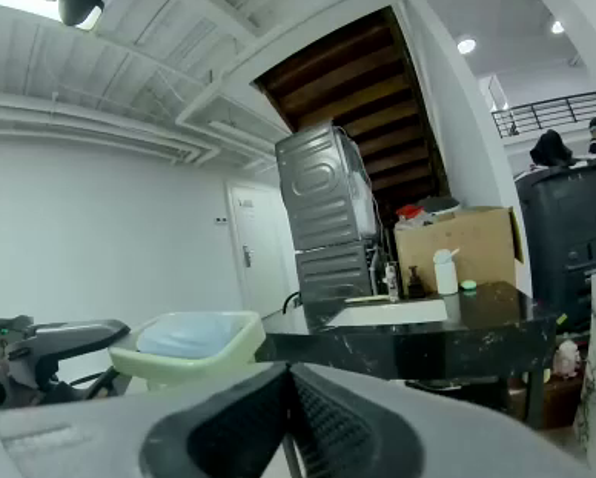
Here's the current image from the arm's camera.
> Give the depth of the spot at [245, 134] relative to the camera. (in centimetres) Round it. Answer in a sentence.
Relative to the camera, the spot at [245, 134] sits at a depth of 264 centimetres.
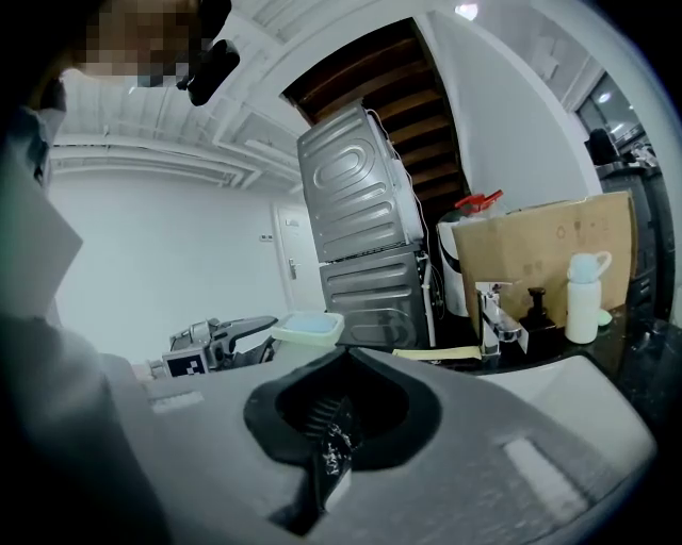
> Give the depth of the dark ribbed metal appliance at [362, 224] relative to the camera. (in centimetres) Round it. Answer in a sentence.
Relative to the camera, the dark ribbed metal appliance at [362, 224] sits at a depth of 74 centimetres.
